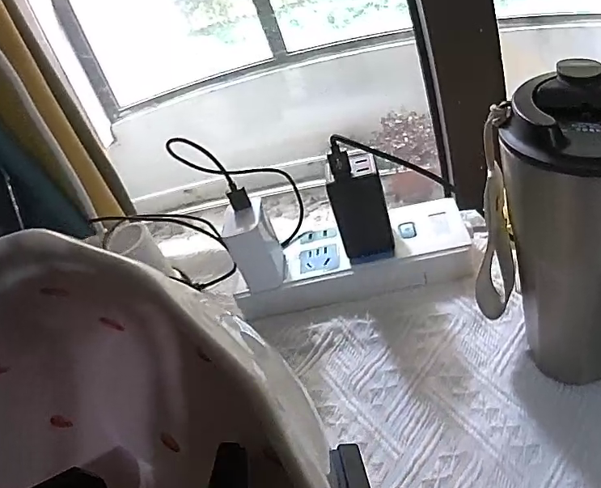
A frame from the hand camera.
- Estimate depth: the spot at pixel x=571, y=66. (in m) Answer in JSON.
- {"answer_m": 0.207}
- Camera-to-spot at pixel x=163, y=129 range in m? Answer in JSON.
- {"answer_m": 1.936}
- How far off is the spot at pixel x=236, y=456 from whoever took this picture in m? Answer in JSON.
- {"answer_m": 0.102}
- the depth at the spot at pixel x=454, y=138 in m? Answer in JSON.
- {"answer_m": 0.453}
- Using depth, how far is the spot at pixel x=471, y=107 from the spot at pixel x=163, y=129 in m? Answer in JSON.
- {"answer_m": 1.693}
